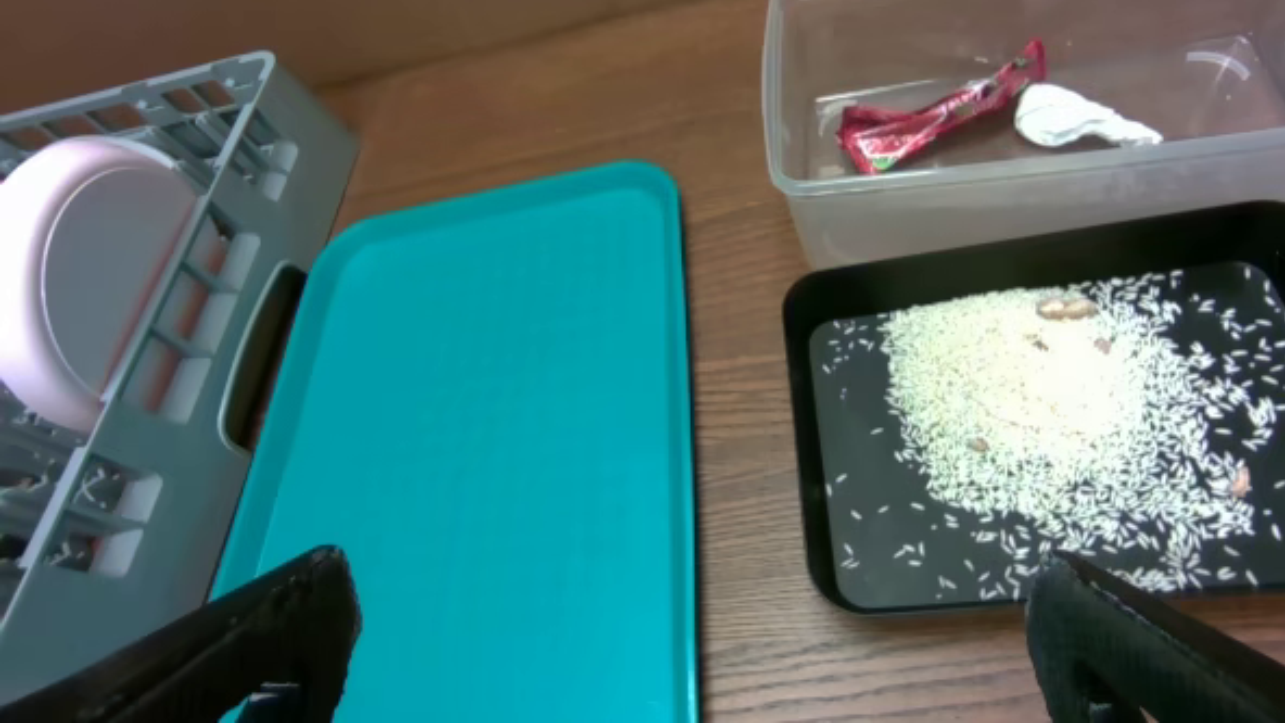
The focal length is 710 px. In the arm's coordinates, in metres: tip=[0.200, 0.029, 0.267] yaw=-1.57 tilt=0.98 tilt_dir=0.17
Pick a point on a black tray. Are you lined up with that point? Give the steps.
Black tray: at (1270, 235)
Where the gripper would land if lowered vertically: (831, 698)
Error right in the image ≈ 0.246 m
Error up in the image ≈ 0.211 m
Image right, in the arm's axes = (cos(yaw), sin(yaw)) = (cos(-1.57), sin(-1.57)) = (0.001, -1.000)
Image up, in the arm's axes = (-sin(yaw), cos(yaw)) = (1.000, 0.001)
Move = error right × image right + error up × image up = 0.246 × (0.001, -1.000) + 0.211 × (1.000, 0.001) = (0.211, -0.246) m
New position = tip + move = (0.200, 0.029) + (0.211, -0.246) = (0.411, -0.217) m
Distance to move = √(0.211² + (-0.246)²) = 0.324 m
Lined up (within 0.02 m)? 0.324 ≥ 0.02, so no
